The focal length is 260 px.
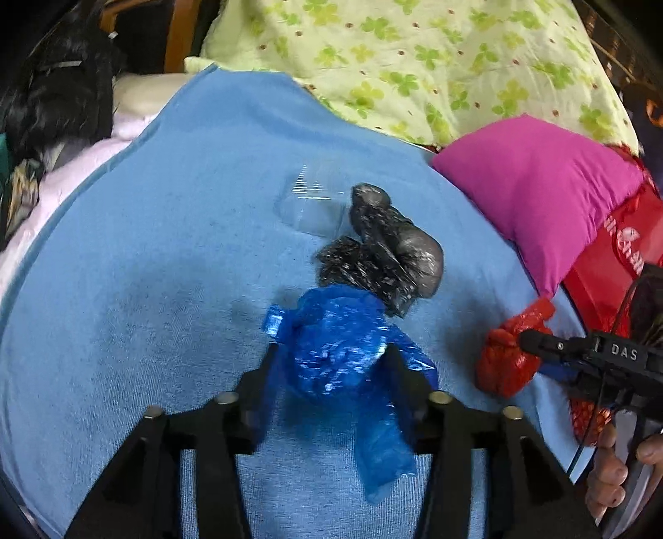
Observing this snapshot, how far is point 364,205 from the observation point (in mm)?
215

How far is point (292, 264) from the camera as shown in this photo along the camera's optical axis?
208mm

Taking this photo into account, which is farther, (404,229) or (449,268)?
(449,268)

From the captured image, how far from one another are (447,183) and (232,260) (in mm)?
414

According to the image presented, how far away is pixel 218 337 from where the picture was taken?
153 millimetres

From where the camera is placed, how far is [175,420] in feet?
0.216

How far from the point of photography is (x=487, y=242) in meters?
0.327

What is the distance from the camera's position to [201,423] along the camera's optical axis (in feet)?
0.203

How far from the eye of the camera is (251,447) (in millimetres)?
65

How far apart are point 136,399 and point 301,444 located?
0.106 metres

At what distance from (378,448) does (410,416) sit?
4.3cm

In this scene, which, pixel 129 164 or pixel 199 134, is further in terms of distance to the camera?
pixel 199 134

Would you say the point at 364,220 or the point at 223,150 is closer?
the point at 364,220

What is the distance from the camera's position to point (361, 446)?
0.104 meters

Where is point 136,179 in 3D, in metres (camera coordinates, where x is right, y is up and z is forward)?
(-0.238, 0.129, 0.223)

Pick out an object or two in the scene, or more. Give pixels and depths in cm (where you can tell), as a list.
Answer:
- crumpled blue plastic bag [335, 353]: 11.0 cm
- magenta pillow [538, 187]: 28.6 cm
- clear plastic wrapper [310, 207]
- blue blanket [165, 270]: 16.9 cm
- green clover-print quilt [414, 62]

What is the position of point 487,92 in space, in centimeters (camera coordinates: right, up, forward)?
(48.2, 59.6, 50.4)

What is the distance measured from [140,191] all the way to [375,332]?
0.929 feet
